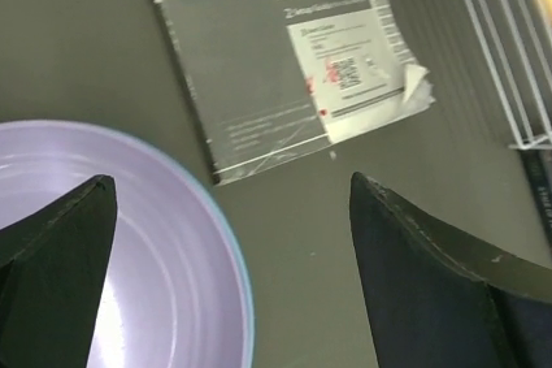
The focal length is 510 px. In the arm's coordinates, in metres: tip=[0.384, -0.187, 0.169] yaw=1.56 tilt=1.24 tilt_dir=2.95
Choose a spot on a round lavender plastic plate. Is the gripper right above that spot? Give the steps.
Round lavender plastic plate: pixel (170, 360)
Spot straight below the gripper: (109, 234)
Error right in the image ≈ 0.035 m
Error up in the image ≈ -0.064 m
Image right, in the arm's axes = (cos(yaw), sin(yaw)) = (cos(1.56), sin(1.56)) = (0.011, 1.000)
Image up, in the arm's axes = (-sin(yaw), cos(yaw)) = (-1.000, 0.011)
Move = error right × image right + error up × image up = 0.035 × (0.011, 1.000) + (-0.064) × (-1.000, 0.011) = (0.064, 0.034) m
New position = tip + move = (0.384, -0.187) + (0.064, 0.034) = (0.448, -0.153) m
Length of the move = √(0.064² + 0.034²) = 0.072 m
Lined up (within 0.02 m)? 0.072 ≥ 0.02, so no
